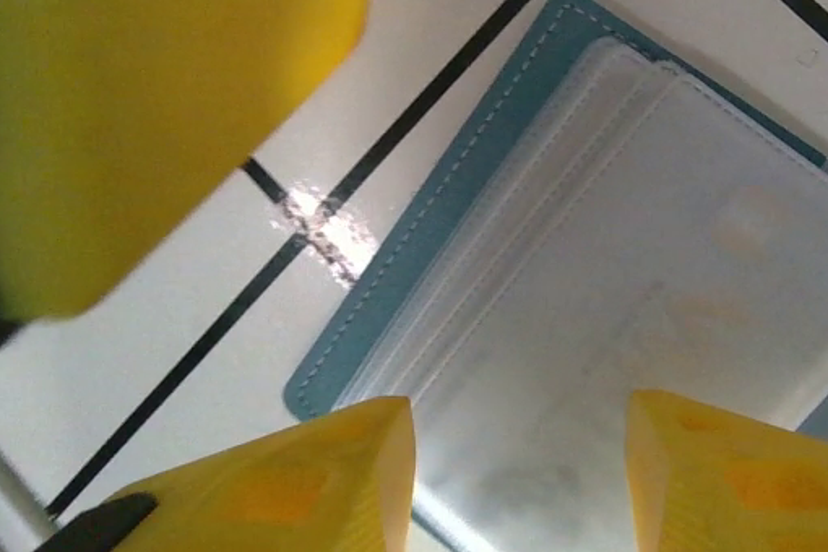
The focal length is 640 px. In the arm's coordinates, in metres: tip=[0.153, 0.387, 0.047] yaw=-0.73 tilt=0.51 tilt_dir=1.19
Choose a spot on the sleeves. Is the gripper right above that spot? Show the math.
Sleeves: pixel (666, 301)
Where the gripper would land: (544, 377)
Gap right in the picture ≈ 0.023 m
Gap up in the picture ≈ 0.015 m
Picture right, in the arm's axes = (cos(yaw), sin(yaw)) = (cos(-0.73), sin(-0.73)) = (0.745, -0.667)
Picture up, in the arm's axes = (-sin(yaw), cos(yaw)) = (0.667, 0.745)
Move = gap right × picture right + gap up × picture up = 0.023 × (0.745, -0.667) + 0.015 × (0.667, 0.745) = (0.027, -0.004) m
Target = tip + move = (0.153, 0.387) + (0.027, -0.004) = (0.180, 0.383) m
Length of the move = √(0.027² + (-0.004)²) = 0.027 m
Lined up (within 0.02 m)? 0.027 ≥ 0.02, so no
